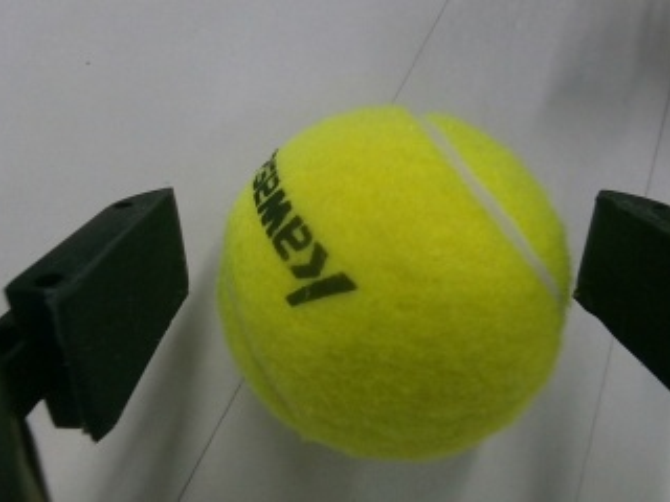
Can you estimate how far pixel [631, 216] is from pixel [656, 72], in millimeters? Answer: around 138 millimeters
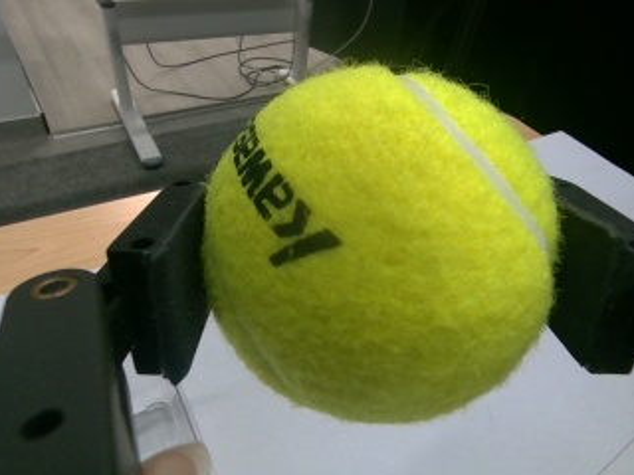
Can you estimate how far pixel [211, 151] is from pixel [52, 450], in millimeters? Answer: around 1694 millimeters
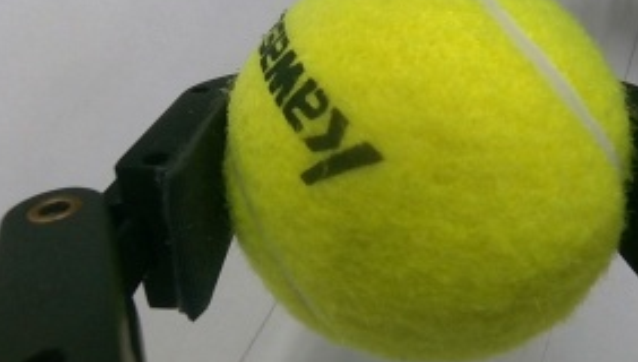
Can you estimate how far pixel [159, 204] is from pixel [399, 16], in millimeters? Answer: around 44 millimeters
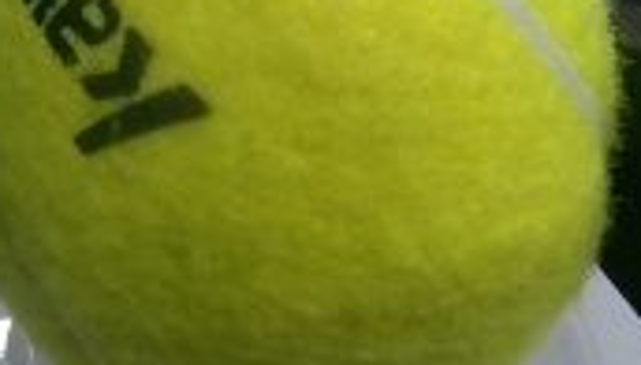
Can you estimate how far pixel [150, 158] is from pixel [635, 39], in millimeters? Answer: around 63 millimeters
